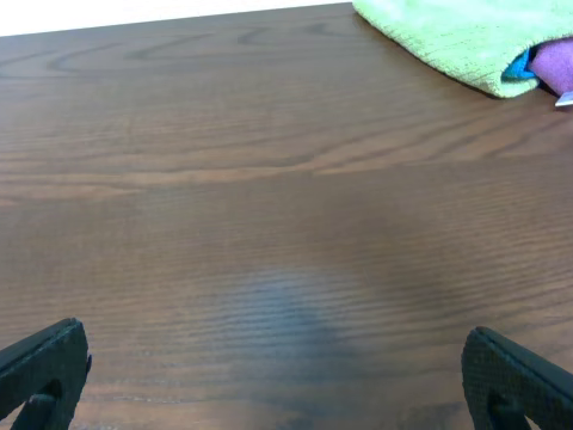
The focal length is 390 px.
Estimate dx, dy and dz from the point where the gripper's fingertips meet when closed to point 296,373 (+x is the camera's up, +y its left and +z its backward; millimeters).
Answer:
(-52, -9, -118)

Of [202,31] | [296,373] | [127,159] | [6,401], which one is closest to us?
[6,401]

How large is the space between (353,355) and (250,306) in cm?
6.7

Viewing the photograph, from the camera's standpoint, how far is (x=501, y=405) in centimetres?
8.4

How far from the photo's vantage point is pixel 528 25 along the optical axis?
0.360 metres

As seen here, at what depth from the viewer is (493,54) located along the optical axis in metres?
0.358

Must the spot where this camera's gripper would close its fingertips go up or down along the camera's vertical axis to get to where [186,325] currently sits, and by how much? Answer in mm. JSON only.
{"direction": "down", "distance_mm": 32}

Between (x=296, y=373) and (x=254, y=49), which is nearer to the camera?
(x=296, y=373)

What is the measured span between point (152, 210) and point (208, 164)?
0.209 feet

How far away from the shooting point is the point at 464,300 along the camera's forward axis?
0.238 metres

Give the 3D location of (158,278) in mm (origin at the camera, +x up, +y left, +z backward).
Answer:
(-42, 85, -254)

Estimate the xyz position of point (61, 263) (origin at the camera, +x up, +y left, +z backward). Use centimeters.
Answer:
(-3.4, 15.8, -26.5)

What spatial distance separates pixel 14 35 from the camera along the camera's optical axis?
0.516 metres

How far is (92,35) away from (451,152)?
476 millimetres

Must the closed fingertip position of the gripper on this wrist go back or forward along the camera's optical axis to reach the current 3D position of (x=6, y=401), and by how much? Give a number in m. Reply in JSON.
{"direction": "back", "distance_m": 0.028}

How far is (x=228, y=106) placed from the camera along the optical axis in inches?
15.04

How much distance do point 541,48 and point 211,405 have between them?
41.2 centimetres

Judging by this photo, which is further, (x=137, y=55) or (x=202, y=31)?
(x=202, y=31)

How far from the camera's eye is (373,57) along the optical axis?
43.6cm

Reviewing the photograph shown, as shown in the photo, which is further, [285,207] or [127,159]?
[127,159]

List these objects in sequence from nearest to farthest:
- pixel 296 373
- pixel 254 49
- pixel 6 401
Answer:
pixel 6 401, pixel 296 373, pixel 254 49

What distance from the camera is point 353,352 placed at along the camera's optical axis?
219 millimetres

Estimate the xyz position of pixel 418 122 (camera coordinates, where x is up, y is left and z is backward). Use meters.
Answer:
(0.084, -0.119, -0.355)

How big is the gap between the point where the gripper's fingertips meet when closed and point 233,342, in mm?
138

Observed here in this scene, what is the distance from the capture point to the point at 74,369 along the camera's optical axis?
0.089 meters

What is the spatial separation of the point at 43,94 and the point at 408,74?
395mm

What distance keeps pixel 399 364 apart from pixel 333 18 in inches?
17.63
